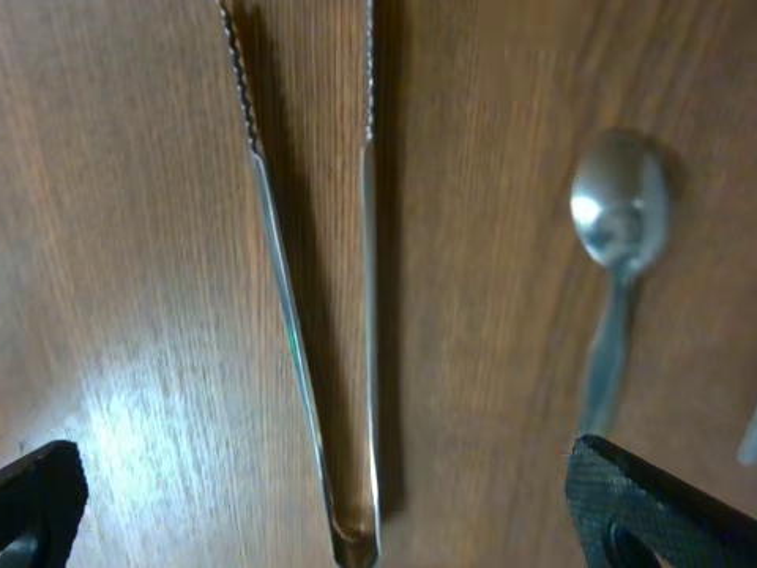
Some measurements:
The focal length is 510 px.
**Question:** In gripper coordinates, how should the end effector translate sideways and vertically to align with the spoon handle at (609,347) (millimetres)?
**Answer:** right: 102 millimetres, down: 29 millimetres

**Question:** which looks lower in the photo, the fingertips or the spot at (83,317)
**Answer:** the fingertips

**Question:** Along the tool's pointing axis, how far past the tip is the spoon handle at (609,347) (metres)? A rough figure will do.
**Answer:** ~0.09 metres

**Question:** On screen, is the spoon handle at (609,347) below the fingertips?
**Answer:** no

